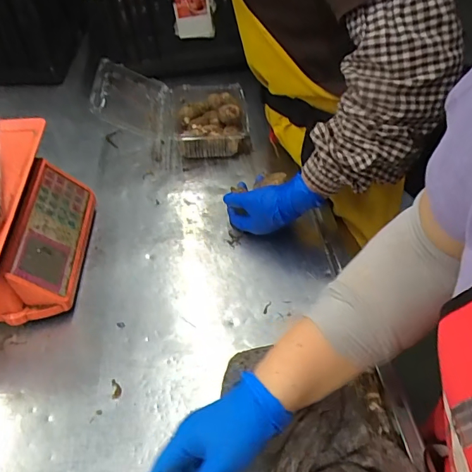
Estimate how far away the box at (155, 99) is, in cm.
79.3
